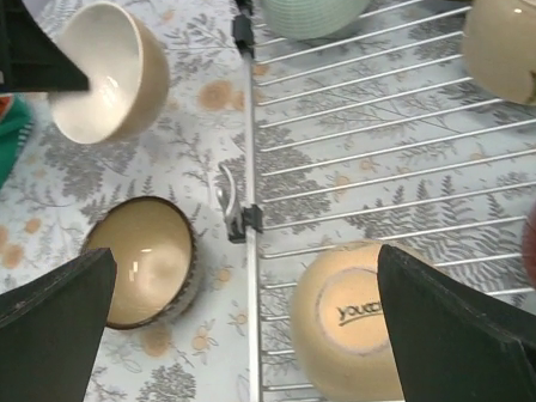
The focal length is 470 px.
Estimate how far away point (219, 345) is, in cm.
38.9
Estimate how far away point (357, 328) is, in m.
0.253
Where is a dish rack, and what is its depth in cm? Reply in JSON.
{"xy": [375, 141], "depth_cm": 41.3}
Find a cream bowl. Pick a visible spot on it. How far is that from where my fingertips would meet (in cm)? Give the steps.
Where the fingertips would meet: at (244, 258), depth ~ 14.9 cm
Cream bowl: at (340, 341), depth ~ 25.2 cm
Ahead = object depth - fingertip depth = 25.2 - 14.9 = 10.3 cm
Right of the fingertips ~ 5.0 cm
Down from the fingertips ~ 5.8 cm
Total distance = sqrt(ahead**2 + right**2 + down**2) = sqrt(10.3**2 + 5.0**2 + 5.8**2) = 12.8 cm
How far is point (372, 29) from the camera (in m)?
0.463
